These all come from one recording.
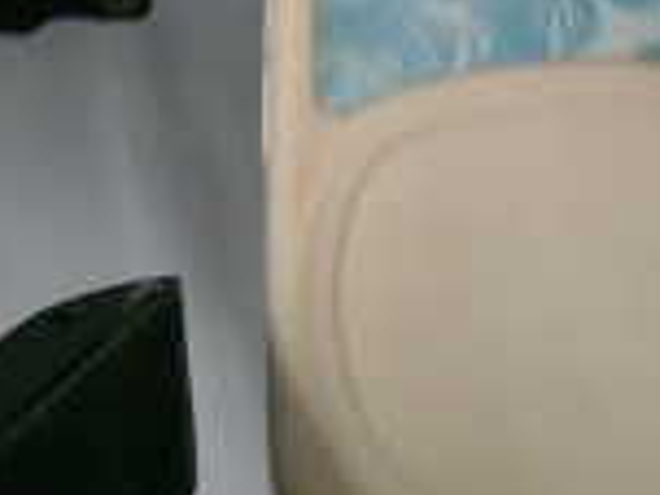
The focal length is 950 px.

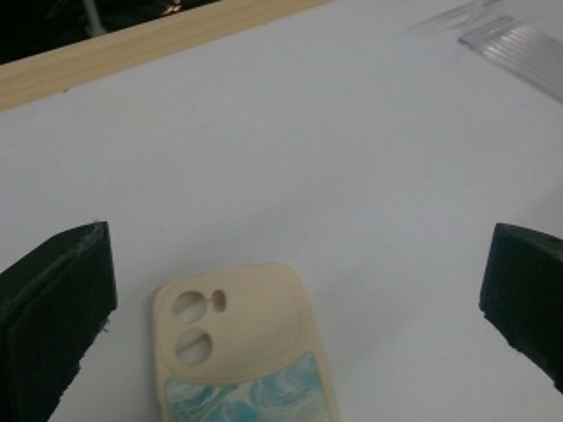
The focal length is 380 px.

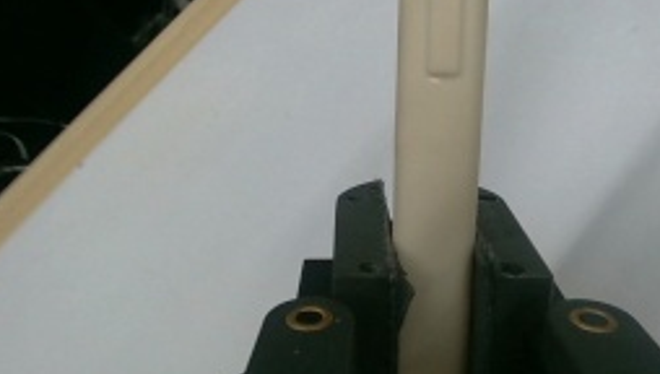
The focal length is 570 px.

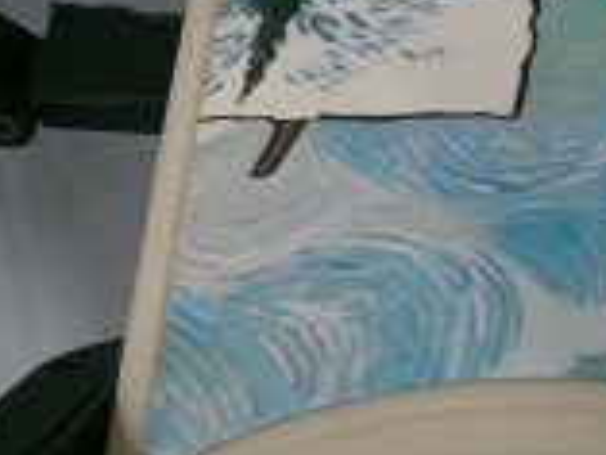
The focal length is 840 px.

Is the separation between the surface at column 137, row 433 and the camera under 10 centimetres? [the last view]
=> Yes
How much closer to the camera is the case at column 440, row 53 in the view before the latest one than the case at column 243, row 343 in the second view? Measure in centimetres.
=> 11 centimetres
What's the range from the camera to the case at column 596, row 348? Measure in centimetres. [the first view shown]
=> 10 centimetres
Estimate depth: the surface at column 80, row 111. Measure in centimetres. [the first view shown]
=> 28 centimetres
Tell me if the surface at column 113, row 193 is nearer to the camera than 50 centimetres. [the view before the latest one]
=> Yes
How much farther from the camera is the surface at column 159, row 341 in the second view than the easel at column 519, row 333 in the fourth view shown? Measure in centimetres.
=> 12 centimetres
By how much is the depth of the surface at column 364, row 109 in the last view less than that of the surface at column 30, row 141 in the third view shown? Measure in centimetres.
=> 131 centimetres
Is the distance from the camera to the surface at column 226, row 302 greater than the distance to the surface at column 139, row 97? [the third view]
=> No
